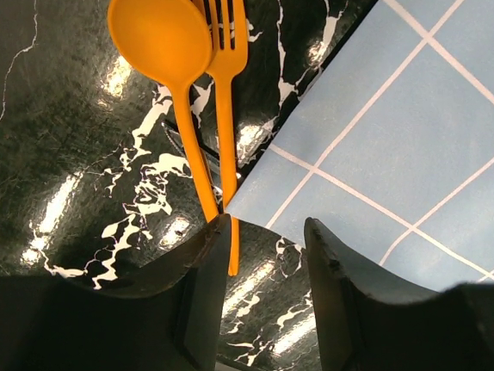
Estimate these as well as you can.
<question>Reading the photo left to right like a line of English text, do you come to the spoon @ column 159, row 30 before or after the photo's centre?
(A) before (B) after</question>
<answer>A</answer>
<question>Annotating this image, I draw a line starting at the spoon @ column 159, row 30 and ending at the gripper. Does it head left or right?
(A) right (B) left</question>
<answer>A</answer>
